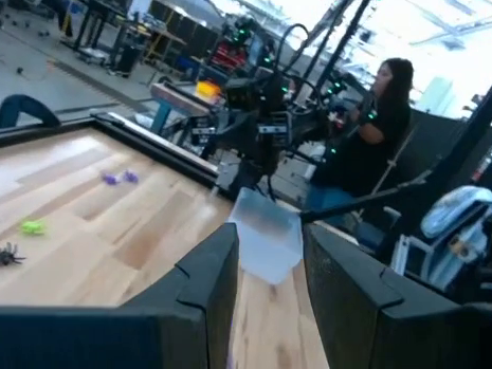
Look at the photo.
In the end effector frame, the vertical misalignment between the approach axis and the small black spider located at (4, 258) is 128 millimetres down.
The axial distance from the jaws to the small black spider located at (4, 258) is 188 millimetres.
The along-axis distance from the fingertips to the tiny yellow-green plastic spider located at (33, 227) works out to 249 millimetres.
In this image, the tiny yellow-green plastic spider located at (33, 227) sits on the gripper's left.
